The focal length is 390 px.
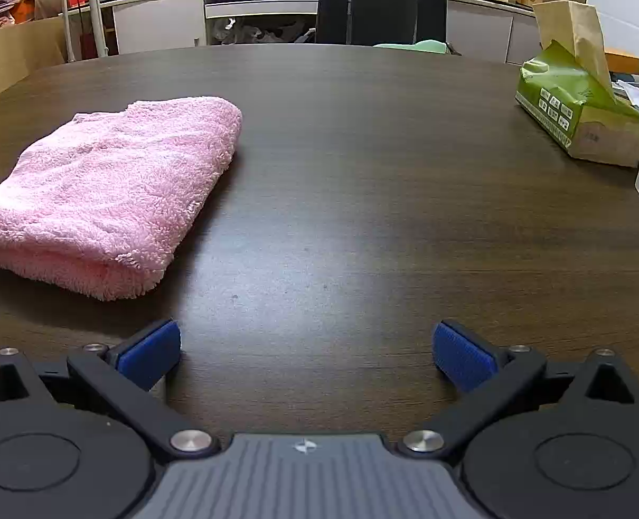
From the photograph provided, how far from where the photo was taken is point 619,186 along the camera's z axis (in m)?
0.265

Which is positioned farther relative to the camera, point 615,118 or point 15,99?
point 15,99

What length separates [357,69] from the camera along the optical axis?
17.38 inches

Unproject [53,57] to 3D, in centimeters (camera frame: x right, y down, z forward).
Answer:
(-121.3, -89.8, 131.0)

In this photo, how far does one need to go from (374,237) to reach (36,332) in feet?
0.584

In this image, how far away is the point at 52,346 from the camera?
0.144m

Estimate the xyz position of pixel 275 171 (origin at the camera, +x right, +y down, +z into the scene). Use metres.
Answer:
(-0.028, -0.057, 0.252)

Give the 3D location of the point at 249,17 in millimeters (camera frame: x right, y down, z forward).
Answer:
(-287, -998, 1394)

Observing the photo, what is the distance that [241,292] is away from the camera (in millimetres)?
175

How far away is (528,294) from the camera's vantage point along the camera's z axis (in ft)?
0.580

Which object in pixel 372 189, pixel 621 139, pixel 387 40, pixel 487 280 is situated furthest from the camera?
pixel 387 40

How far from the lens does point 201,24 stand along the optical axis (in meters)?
1.310

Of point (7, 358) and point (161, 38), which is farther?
point (161, 38)

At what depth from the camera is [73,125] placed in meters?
0.264

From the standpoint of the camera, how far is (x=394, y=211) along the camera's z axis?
0.732 ft

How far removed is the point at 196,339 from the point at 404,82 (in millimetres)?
375

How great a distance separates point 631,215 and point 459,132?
0.541 ft

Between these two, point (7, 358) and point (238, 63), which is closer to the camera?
point (7, 358)

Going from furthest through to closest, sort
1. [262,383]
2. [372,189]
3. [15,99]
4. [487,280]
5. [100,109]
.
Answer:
1. [15,99]
2. [100,109]
3. [372,189]
4. [487,280]
5. [262,383]

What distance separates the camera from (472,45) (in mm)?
1356

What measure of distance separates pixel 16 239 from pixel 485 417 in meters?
0.207

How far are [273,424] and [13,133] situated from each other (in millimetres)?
420
